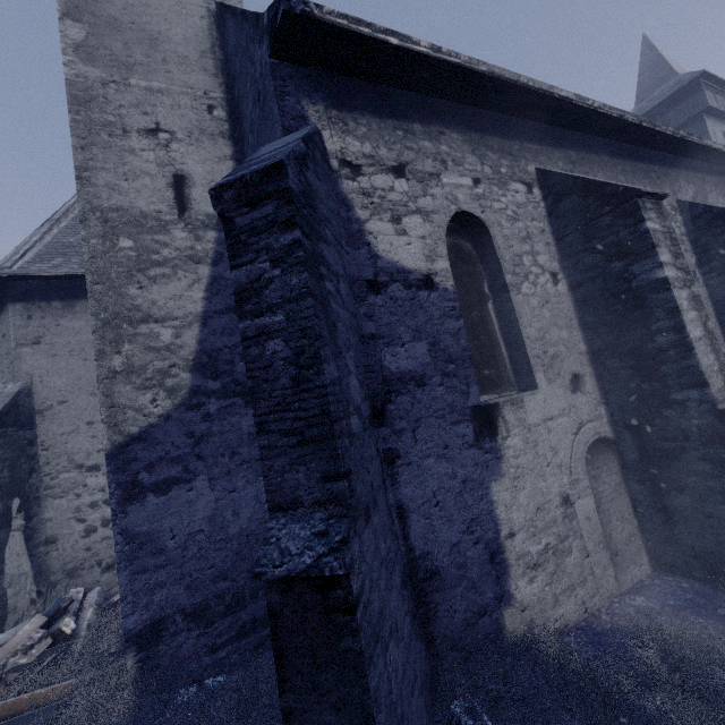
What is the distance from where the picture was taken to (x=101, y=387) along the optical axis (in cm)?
490

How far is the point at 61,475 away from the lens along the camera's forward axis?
25.6ft

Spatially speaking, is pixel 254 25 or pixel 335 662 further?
pixel 254 25

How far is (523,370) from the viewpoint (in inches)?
200

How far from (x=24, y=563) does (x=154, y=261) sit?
651cm

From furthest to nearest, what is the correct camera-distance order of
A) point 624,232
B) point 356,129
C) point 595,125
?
point 595,125 → point 624,232 → point 356,129

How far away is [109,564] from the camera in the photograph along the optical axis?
784 cm

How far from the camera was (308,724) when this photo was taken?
85.5 inches

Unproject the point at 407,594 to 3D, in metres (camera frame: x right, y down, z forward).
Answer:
(0.42, 2.19, 3.42)

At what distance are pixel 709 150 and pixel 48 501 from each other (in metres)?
16.3

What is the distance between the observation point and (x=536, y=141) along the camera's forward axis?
19.9 ft

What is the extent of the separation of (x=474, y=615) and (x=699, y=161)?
1120 cm

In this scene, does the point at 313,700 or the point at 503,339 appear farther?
the point at 503,339

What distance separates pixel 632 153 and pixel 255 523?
987 centimetres

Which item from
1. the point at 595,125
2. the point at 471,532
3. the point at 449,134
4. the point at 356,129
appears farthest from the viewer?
the point at 595,125

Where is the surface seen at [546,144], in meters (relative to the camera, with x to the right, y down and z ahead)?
(3.13, -3.71, 6.17)

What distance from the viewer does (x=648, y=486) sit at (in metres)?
5.07

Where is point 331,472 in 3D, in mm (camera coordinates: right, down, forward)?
(-210, 746, 2449)

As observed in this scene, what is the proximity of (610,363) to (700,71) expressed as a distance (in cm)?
2203

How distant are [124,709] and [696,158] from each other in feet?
46.5

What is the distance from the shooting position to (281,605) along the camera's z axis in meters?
2.29

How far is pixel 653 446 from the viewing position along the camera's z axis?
195 inches

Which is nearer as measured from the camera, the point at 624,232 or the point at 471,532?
the point at 471,532
